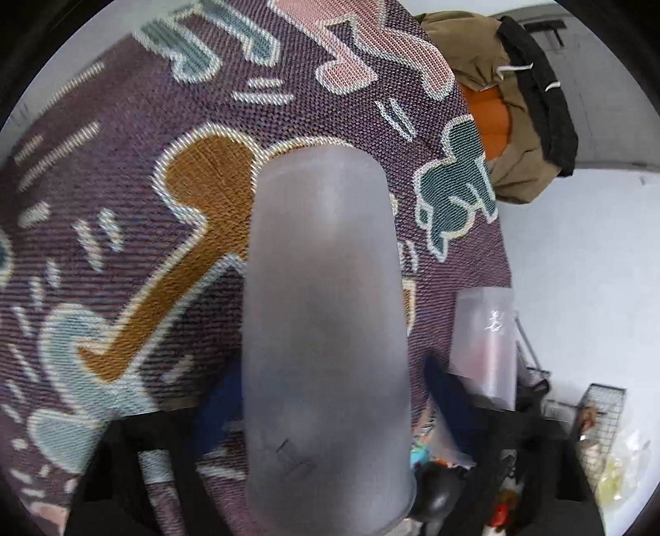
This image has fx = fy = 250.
What's the distance from my viewpoint to the frosted grey cup near column 326, row 313?
7.5 cm
Along the viewing direction, how far away is point column 169, row 370?
9.7 cm
Quick one: depth of point column 378, row 461?
7.0 cm
Point column 355, row 396 or point column 180, row 234: which one is nearer the camera?
Point column 355, row 396
How far into the scene is point column 471, row 126, counting from the camera?
16.3 cm
What is the distance between the camera and point column 439, row 371?
8.9 cm
What distance is point column 181, row 270 from the camera at?
9.8 cm
